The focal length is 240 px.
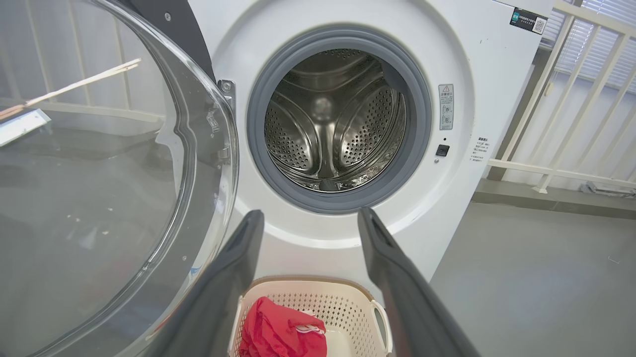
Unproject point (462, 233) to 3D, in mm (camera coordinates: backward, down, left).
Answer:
(-1015, 258, -613)

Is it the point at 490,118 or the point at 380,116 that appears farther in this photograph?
the point at 380,116

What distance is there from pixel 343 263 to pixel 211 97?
43.6 cm

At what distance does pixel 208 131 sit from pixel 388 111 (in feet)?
1.986

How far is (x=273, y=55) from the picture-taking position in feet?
1.219

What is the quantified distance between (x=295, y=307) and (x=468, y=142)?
1.617ft

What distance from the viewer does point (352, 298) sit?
534 millimetres

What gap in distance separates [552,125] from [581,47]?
1.269 ft

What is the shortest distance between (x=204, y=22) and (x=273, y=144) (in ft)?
1.512

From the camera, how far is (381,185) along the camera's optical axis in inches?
19.38

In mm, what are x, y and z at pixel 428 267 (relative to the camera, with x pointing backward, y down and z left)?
(-557, 219, -257)

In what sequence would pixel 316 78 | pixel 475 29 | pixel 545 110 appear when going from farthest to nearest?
pixel 545 110 > pixel 316 78 > pixel 475 29

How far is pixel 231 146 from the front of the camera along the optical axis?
255 mm

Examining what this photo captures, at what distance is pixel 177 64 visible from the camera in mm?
204

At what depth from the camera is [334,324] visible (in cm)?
55.9

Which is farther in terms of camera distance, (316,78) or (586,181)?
(586,181)

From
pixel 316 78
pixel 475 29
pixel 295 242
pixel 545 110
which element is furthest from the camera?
pixel 545 110

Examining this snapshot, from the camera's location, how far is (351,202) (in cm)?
49.2

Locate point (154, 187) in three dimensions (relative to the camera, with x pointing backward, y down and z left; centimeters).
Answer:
(-26.3, 1.6, 17.6)

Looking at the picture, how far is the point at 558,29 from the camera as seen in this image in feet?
3.475

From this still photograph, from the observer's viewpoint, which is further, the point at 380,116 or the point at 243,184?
the point at 380,116

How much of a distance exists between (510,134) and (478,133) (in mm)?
1178

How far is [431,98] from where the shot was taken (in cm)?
41.7
